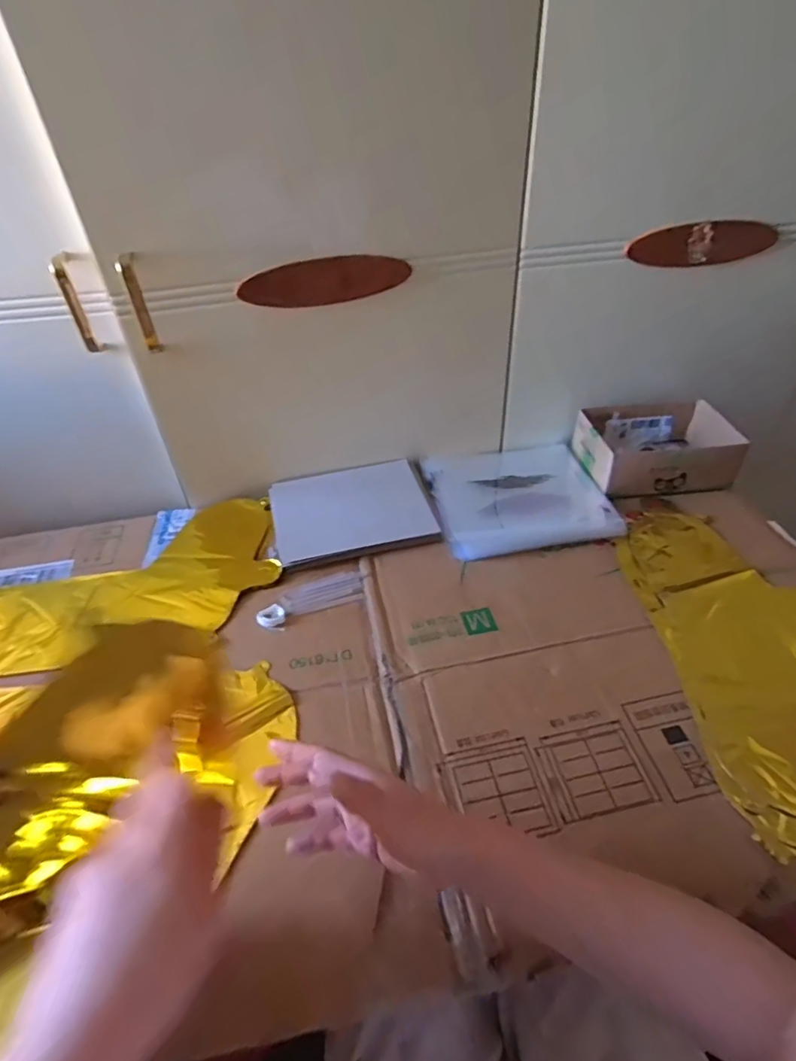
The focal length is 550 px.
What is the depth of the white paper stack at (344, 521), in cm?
71.2
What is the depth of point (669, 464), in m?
0.729
